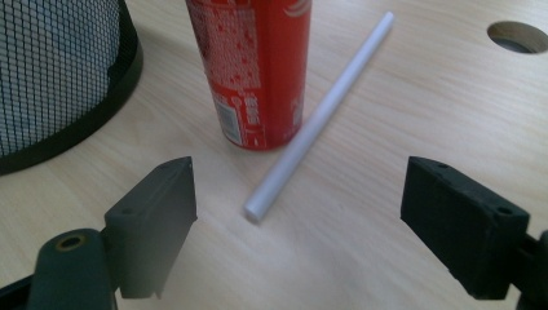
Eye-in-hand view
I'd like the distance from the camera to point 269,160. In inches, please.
7.3 inches

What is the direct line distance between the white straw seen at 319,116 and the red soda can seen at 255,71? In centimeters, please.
7.5 centimeters

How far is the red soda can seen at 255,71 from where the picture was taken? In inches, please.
5.5 inches

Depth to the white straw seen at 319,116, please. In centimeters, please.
20.1 centimeters

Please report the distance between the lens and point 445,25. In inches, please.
10.5 inches

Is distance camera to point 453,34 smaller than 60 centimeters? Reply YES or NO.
YES

